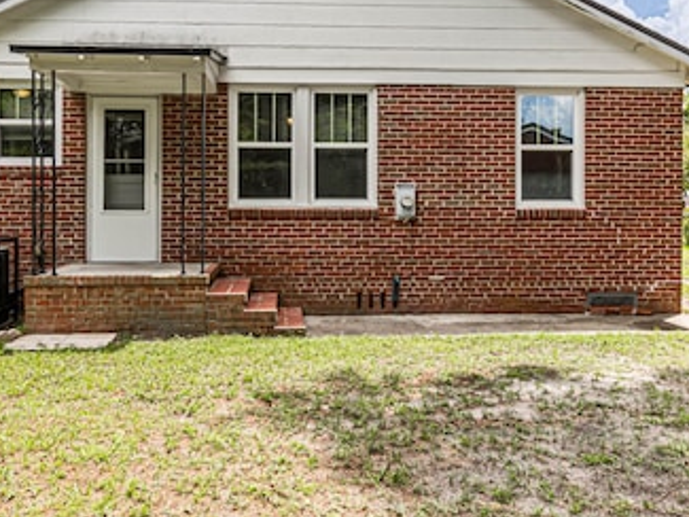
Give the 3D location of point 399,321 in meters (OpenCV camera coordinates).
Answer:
(0.69, 0.77, 7.94)

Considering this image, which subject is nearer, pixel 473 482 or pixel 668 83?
pixel 473 482

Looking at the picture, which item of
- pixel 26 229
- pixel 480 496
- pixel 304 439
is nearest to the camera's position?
pixel 480 496

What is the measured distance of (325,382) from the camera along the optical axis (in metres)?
5.20

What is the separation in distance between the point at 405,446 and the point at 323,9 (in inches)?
233

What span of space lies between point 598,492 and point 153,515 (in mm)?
2333

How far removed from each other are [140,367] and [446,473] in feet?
10.0

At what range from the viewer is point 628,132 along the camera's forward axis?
834 cm

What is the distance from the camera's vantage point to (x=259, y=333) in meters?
6.89

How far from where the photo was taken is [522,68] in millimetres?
8087

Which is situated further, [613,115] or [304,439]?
[613,115]

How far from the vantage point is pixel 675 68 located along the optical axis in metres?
8.27

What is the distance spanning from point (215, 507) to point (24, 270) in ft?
19.3

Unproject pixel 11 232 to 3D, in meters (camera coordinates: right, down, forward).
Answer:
(-4.32, -0.36, 7.56)

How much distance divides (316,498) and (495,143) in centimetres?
609

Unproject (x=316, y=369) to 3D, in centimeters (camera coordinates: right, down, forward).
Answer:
(-26, 98, 556)

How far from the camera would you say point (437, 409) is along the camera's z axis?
463 cm

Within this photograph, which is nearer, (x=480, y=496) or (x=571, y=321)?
(x=480, y=496)

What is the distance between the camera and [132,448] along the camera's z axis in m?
3.79

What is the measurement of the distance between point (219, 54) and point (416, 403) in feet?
16.5

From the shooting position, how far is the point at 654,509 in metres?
3.28

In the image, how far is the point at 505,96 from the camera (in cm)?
814

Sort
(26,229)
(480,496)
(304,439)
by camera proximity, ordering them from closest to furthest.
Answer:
(480,496), (304,439), (26,229)
